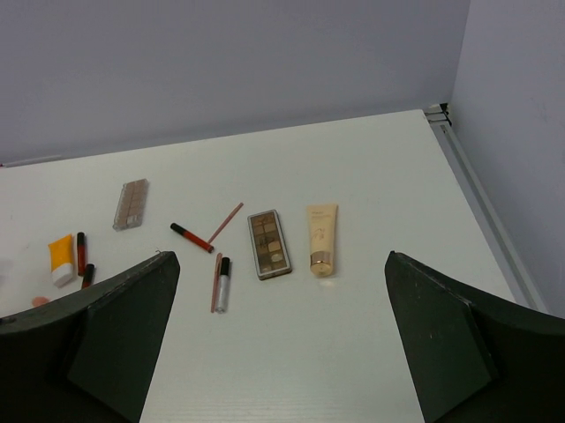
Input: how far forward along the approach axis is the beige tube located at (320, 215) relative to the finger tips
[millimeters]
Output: 285 mm.
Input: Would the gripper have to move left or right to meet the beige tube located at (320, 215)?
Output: Right.
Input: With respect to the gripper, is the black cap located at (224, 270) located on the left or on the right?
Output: Left.
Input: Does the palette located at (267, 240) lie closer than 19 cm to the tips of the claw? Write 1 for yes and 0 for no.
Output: 0
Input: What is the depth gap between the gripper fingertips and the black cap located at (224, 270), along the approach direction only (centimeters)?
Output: 20 cm.
